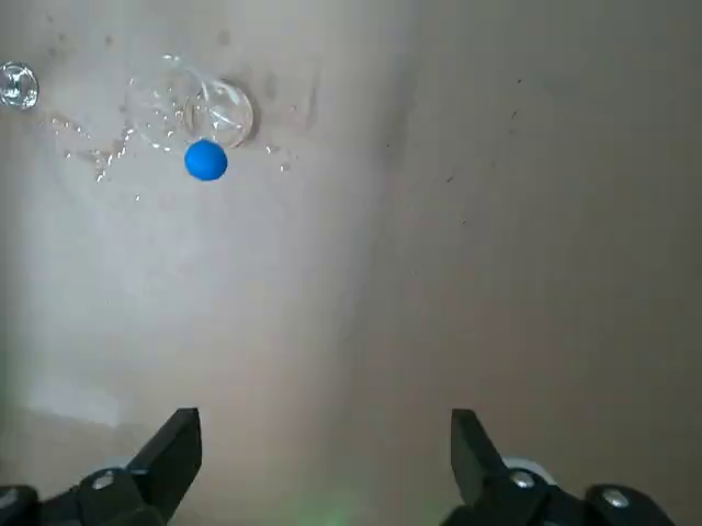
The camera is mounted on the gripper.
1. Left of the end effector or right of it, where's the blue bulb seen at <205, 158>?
Left.
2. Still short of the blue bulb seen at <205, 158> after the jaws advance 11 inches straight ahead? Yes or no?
No.
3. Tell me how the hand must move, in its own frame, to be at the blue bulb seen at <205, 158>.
4.4 inches left, 4.7 inches up and 8.1 inches forward.
